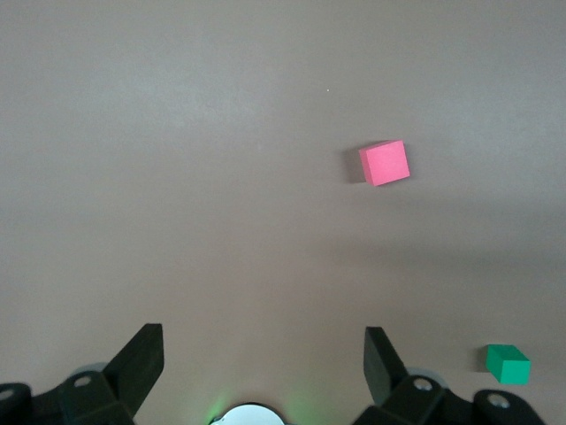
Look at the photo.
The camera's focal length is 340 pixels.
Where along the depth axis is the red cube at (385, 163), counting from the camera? Roughly 55 centimetres.
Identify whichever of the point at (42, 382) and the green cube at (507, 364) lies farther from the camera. The point at (42, 382).
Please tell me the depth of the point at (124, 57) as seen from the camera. Roughly 58 centimetres.
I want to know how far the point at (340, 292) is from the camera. Roughly 66 centimetres.
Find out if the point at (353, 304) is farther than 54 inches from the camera No.
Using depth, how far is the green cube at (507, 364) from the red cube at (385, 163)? Roughly 44 centimetres.
